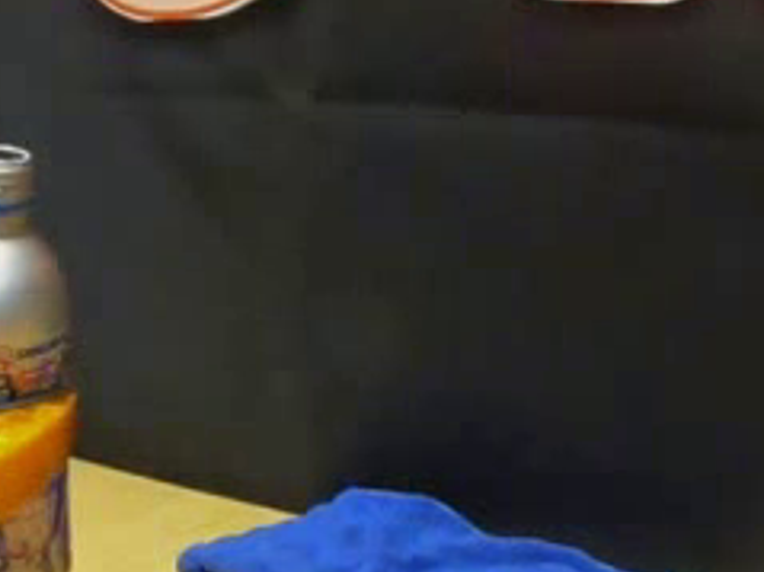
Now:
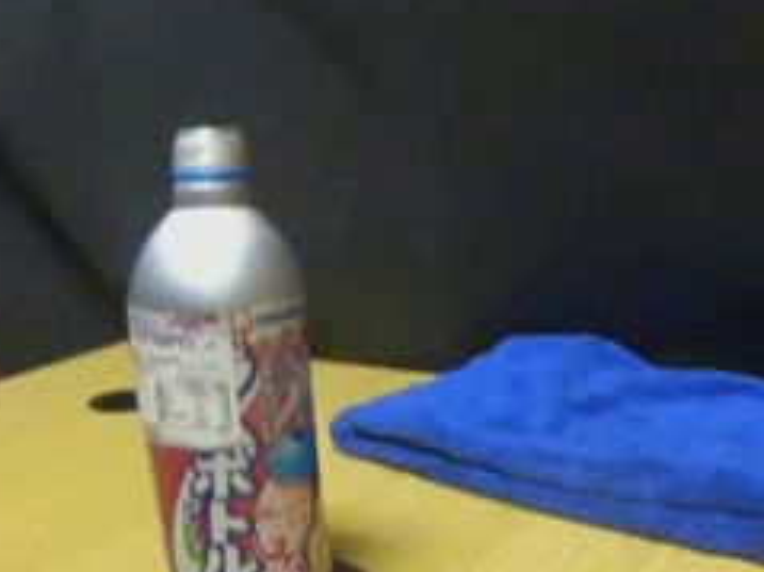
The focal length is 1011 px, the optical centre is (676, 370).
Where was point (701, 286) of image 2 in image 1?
[521, 455]
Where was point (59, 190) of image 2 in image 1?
out of view
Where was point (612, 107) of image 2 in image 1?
[452, 285]
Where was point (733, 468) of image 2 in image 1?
out of view
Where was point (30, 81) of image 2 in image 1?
out of view
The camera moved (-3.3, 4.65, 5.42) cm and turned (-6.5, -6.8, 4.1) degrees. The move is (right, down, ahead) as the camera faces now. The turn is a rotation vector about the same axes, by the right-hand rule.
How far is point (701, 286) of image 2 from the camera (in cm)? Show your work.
In image 1: (521, 455)
Lens distortion: too large to triangulate
Depth by eye ≈ 56.5 cm
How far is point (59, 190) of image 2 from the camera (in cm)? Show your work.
In image 1: out of view, so can't triangulate
Depth by eye ≈ 70.8 cm
